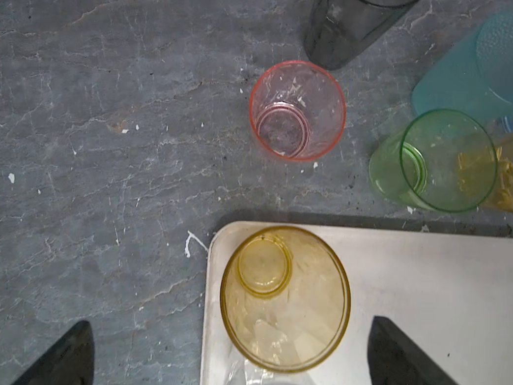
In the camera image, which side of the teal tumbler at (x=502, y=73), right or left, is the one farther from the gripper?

right

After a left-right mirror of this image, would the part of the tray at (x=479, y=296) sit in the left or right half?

left

